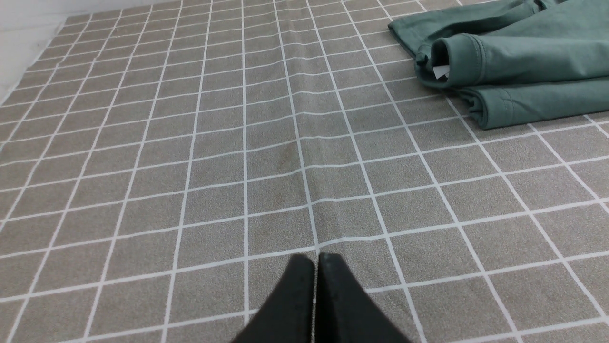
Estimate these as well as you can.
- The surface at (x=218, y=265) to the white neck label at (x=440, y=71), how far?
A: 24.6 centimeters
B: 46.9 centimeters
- A
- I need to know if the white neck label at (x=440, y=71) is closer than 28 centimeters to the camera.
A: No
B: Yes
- A
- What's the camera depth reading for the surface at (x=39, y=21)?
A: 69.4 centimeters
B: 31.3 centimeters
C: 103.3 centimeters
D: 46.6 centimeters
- A
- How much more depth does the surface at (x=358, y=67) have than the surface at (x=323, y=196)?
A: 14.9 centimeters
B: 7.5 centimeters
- A
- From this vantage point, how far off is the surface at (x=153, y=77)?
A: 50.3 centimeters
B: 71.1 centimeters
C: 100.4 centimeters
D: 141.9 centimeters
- A
